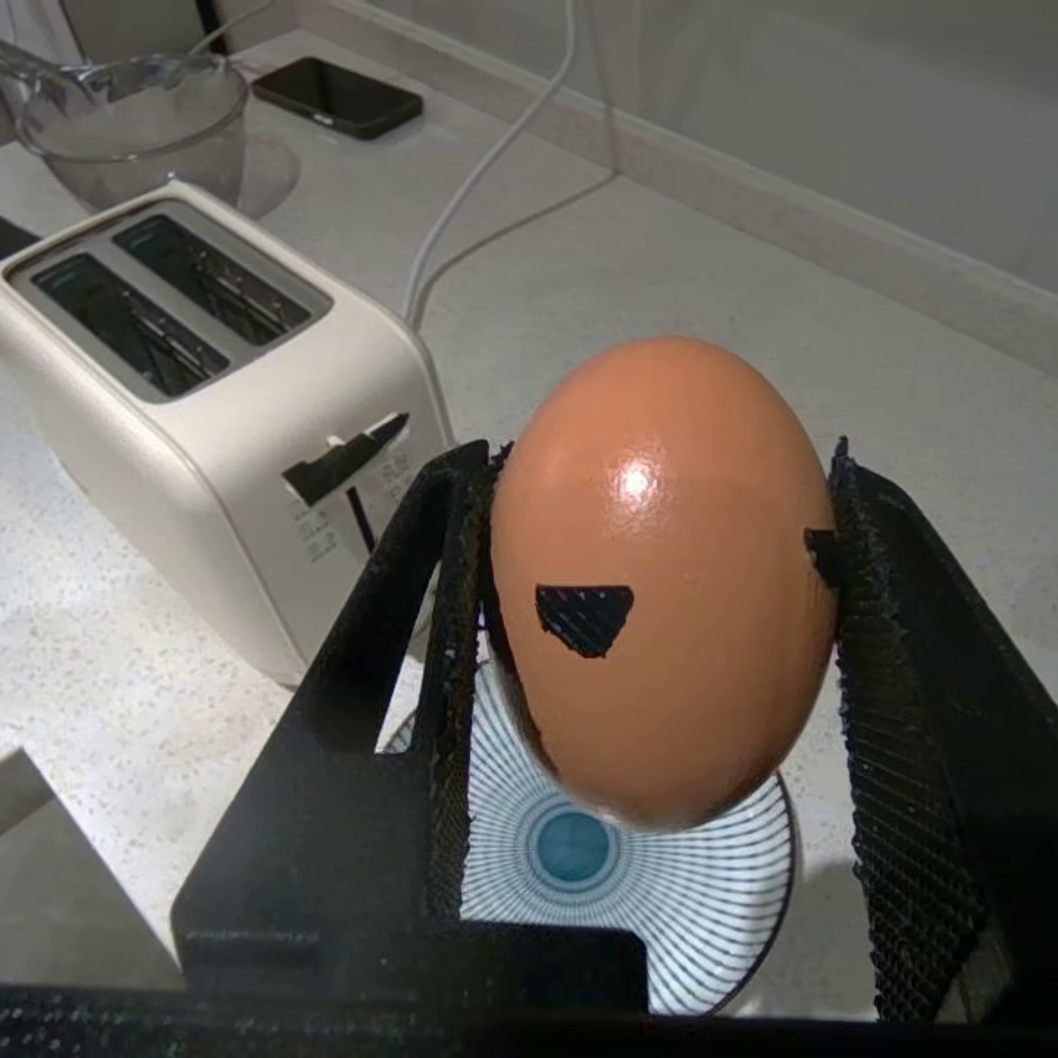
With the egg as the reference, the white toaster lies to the left in the picture.
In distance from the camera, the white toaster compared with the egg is farther.
